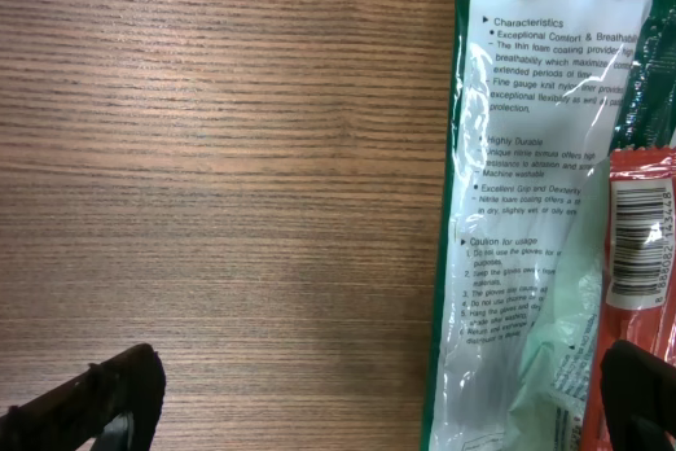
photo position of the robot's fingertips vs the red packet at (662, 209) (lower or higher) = lower
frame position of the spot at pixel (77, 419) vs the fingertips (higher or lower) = lower
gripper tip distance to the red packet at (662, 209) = 8 centimetres
